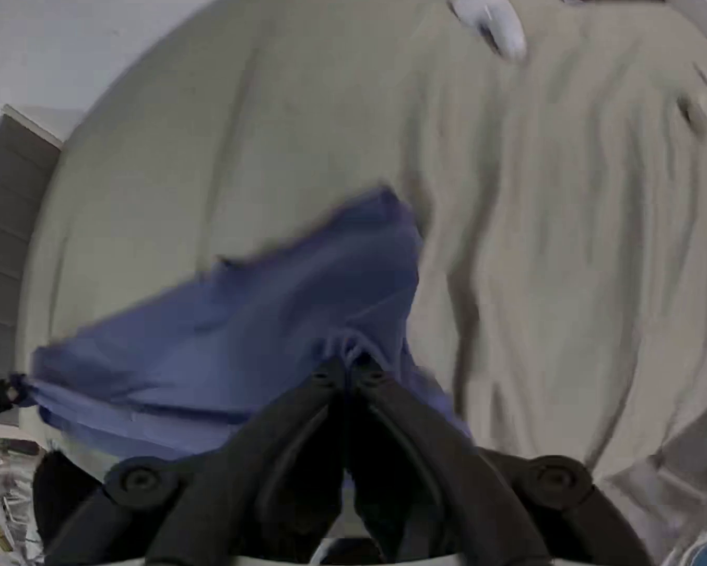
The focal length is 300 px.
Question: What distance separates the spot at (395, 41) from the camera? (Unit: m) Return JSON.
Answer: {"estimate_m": 0.248}

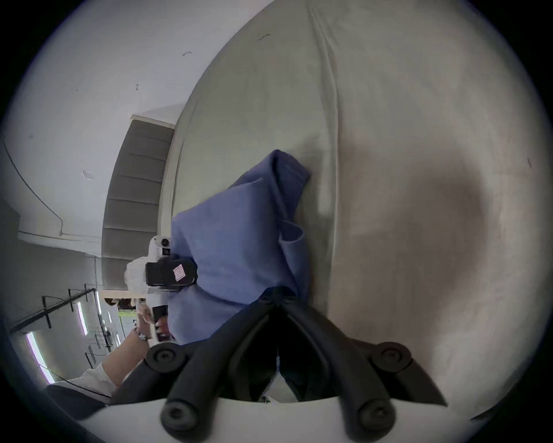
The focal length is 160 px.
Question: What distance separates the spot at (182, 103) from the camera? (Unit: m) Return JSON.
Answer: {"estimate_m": 0.806}

